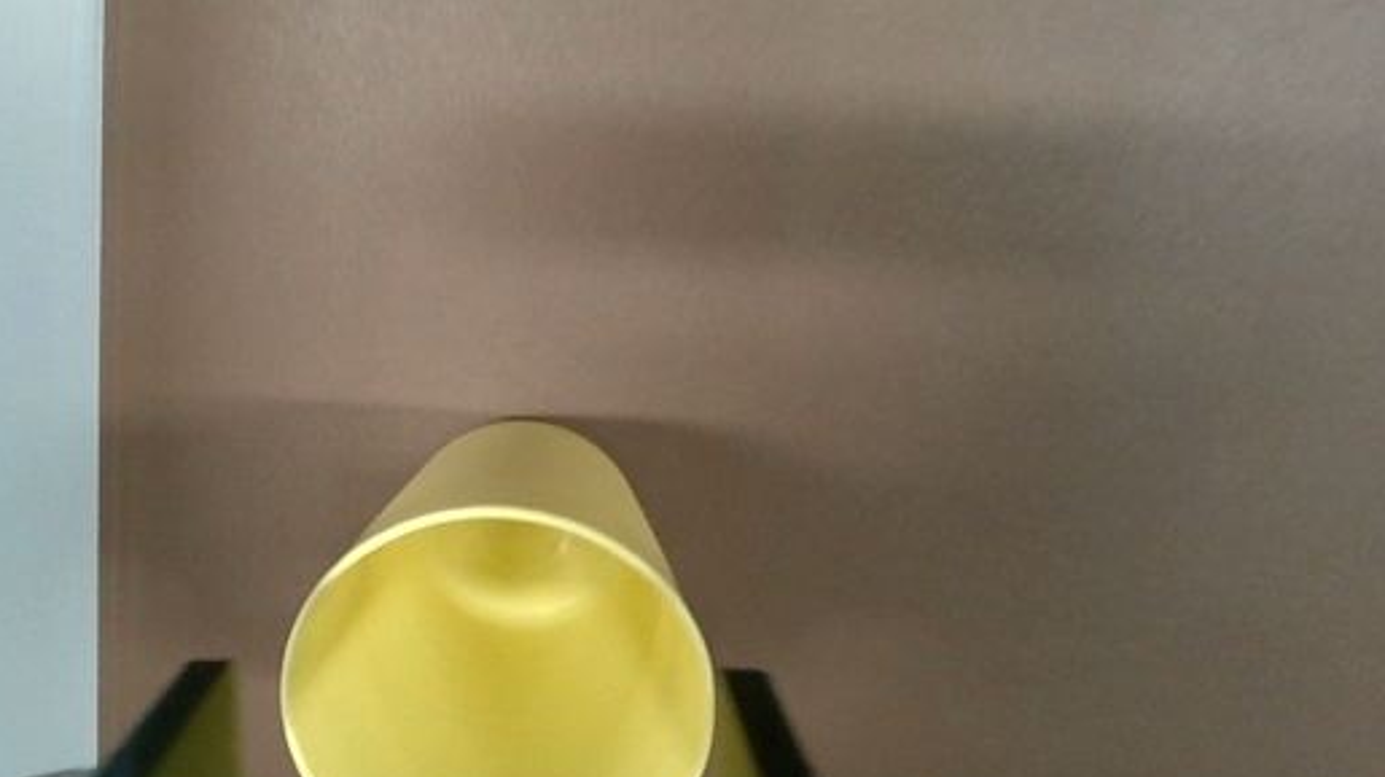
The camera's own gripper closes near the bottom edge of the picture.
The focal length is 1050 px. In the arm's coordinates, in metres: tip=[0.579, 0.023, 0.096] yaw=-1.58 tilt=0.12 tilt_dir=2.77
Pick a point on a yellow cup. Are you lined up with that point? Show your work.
Yellow cup: at (498, 668)
Spot straight below the gripper: (516, 517)
Offset right in the image ≈ -0.004 m
Offset up in the image ≈ -0.032 m
Image right, in the arm's axes = (cos(yaw), sin(yaw)) = (cos(-1.58), sin(-1.58)) = (-0.009, -1.000)
Image up, in the arm's axes = (-sin(yaw), cos(yaw)) = (1.000, -0.009)
Move = offset right × image right + offset up × image up = -0.004 × (-0.009, -1.000) + (-0.032) × (1.000, -0.009) = (-0.032, 0.004) m
Target = tip + move = (0.579, 0.023) + (-0.032, 0.004) = (0.547, 0.027) m
Distance to move = √((-0.032)² + 0.004²) = 0.032 m
Lined up (within 0.02 m)? 0.032 ≥ 0.02, so no
